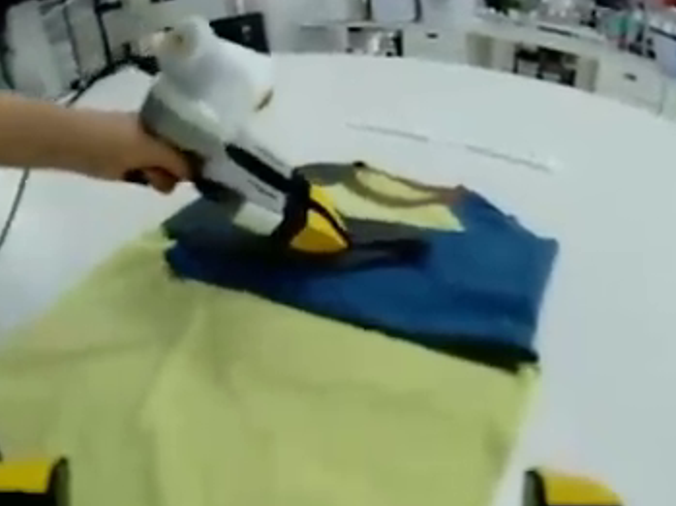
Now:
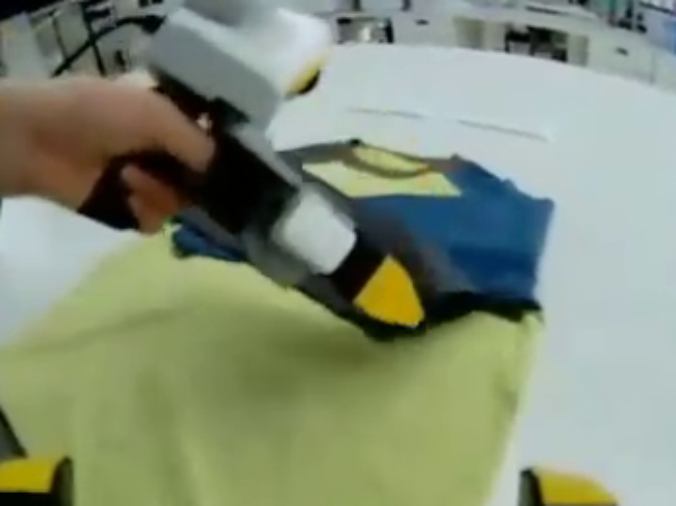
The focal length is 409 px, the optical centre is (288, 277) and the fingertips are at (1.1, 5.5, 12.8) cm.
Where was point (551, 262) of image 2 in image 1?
[551, 307]
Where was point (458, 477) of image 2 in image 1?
out of view
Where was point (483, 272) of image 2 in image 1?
[480, 314]
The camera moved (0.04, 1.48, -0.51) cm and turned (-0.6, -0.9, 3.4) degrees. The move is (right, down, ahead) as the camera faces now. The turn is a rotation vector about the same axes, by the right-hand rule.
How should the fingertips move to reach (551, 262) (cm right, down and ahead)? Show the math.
Match in image 1: (551, 307)
Lens distortion: too large to triangulate
Depth by eye ≈ 25.4 cm
Right of the camera ≈ 19.1 cm
Down from the camera ≈ -1.1 cm
Offset = (right, down, depth) - fingertips = (19.1, -1.1, 25.4) - (1.1, 5.5, 12.8) = (18.0, -6.6, 12.6) cm
Between the fingers? no
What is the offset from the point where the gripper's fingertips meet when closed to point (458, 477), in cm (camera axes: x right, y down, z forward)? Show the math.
Match in image 1: out of view, so can't triangulate
Depth by eye ≈ 16.1 cm
Right of the camera ≈ 7.8 cm
Down from the camera ≈ 9.3 cm
Offset = (right, down, depth) - fingertips = (7.8, 9.3, 16.1) - (1.1, 5.5, 12.8) = (6.7, 3.8, 3.3) cm
Between the fingers? no
